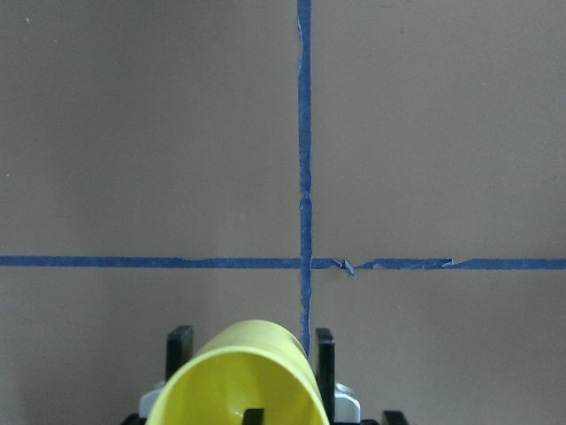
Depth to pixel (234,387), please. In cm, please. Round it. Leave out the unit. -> 21
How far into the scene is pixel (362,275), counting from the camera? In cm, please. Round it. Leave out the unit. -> 36
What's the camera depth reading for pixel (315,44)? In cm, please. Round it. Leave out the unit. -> 31
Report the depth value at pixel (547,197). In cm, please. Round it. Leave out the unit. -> 34
